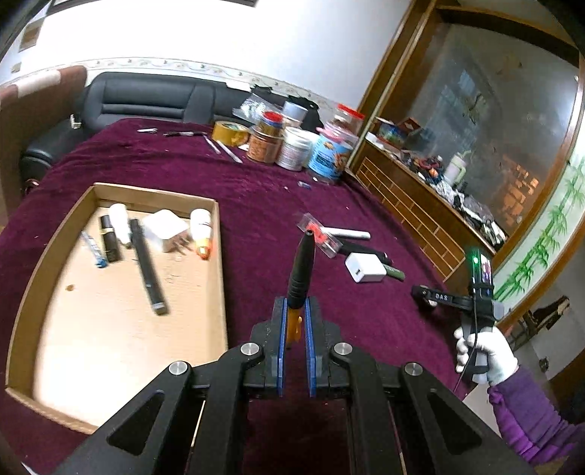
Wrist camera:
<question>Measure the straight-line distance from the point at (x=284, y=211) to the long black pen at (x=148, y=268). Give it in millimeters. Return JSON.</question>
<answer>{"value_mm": 279}</answer>
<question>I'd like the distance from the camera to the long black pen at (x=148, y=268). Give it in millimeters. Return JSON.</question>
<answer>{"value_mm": 212}</answer>
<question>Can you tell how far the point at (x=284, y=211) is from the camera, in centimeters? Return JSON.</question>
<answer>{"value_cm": 44.0}</answer>
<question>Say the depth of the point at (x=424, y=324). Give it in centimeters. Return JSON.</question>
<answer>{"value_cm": 33.9}</answer>
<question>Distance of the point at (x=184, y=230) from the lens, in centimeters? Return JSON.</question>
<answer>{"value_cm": 26.6}</answer>
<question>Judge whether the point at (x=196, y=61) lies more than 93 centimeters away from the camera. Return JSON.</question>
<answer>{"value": true}</answer>
